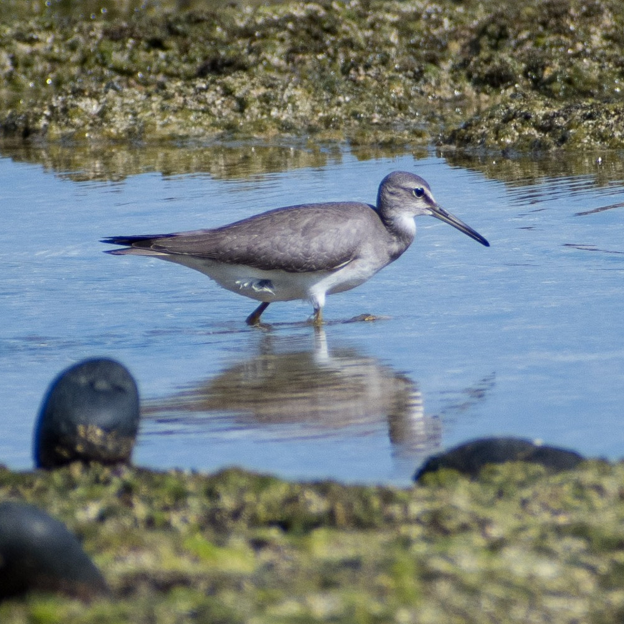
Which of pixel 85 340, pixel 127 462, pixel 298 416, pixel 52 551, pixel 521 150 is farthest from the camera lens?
pixel 521 150

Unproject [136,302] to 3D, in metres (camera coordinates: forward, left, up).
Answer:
(13.60, 1.03, 0.05)

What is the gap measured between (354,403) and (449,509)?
331cm

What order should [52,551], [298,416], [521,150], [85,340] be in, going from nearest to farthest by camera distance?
1. [52,551]
2. [298,416]
3. [85,340]
4. [521,150]

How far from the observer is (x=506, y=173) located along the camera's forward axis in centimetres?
1935

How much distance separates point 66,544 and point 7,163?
16.9m

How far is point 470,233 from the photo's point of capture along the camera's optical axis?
14.1 meters

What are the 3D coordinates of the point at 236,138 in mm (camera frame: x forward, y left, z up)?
(23666, 775, 1779)

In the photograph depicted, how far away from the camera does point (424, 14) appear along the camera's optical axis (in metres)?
28.4

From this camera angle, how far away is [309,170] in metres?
20.2

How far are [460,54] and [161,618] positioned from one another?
2180 centimetres

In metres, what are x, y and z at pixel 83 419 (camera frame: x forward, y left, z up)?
(7.92, 0.79, -0.37)

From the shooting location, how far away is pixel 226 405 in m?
9.97

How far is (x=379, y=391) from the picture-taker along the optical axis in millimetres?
10096

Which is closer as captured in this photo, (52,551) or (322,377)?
(52,551)

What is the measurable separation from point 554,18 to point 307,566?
67.7 feet

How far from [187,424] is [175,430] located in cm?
16

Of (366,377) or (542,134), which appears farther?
(542,134)

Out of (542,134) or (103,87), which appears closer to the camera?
(542,134)

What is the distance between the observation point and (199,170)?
20.8m

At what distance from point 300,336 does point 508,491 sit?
19.5 feet

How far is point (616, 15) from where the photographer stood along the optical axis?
26195 mm

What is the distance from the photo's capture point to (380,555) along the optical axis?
601cm
